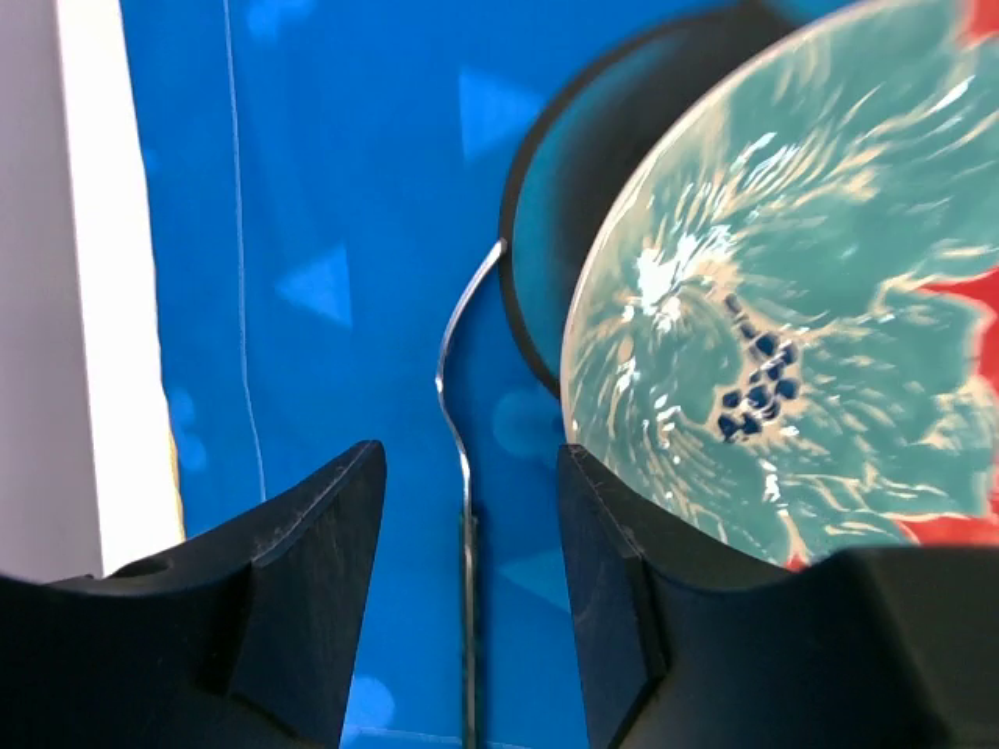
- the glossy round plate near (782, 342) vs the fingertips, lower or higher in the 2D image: higher
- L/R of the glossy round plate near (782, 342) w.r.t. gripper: right
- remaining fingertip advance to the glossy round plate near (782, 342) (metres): 0.052
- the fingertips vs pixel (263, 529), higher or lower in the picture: higher
